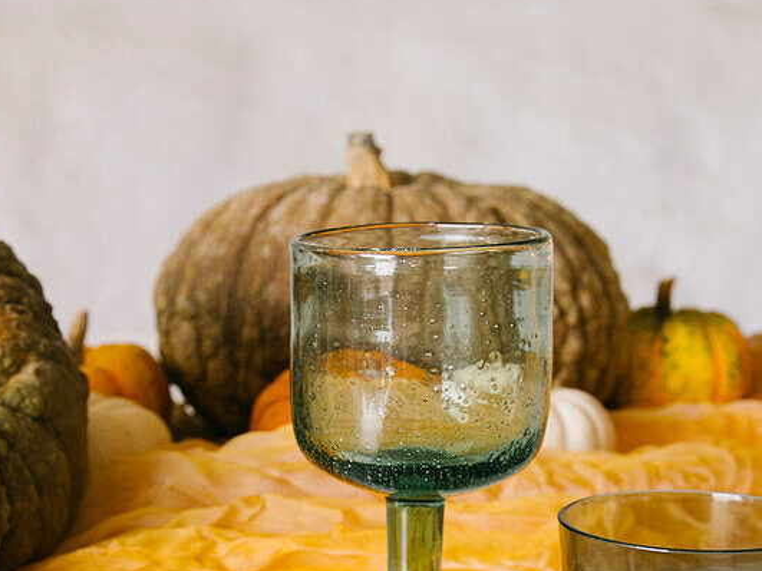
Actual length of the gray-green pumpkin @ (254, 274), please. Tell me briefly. About 9.8 inches.
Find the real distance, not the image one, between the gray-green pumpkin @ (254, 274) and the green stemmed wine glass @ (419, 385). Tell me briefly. Looks like 19.8 inches.
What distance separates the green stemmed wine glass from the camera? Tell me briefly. 27.4 inches from the camera.
